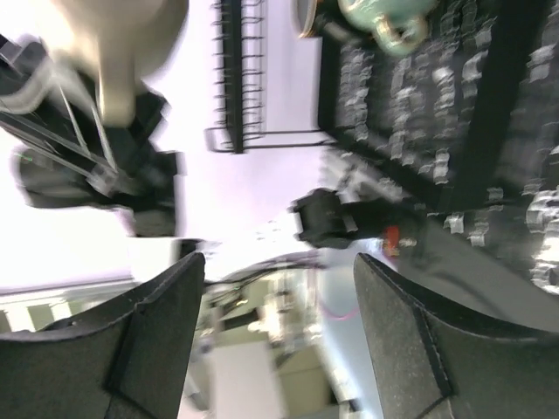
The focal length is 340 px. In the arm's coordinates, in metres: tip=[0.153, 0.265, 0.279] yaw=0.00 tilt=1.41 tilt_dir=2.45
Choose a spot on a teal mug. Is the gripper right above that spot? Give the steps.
Teal mug: at (384, 21)
Spot straight below the gripper: right of the picture
Offset right in the picture ~ -0.232 m
Offset up in the picture ~ 0.182 m
Picture right, in the arm's axes = (cos(yaw), sin(yaw)) = (cos(0.00), sin(0.00)) = (1.000, 0.000)
Picture up, in the arm's axes = (-sin(yaw), cos(yaw)) = (0.000, 1.000)
Move = offset right * picture right + offset up * picture up = -0.232 * (1.000, 0.000) + 0.182 * (0.000, 1.000) = (-0.232, 0.182) m
Goal = tip + move = (0.153, 0.265) + (-0.232, 0.182) = (-0.079, 0.447) m
Distance to move = sqrt((-0.232)**2 + 0.182**2) = 0.295 m
Lined up (within 0.02 m)? 0.295 >= 0.02, so no
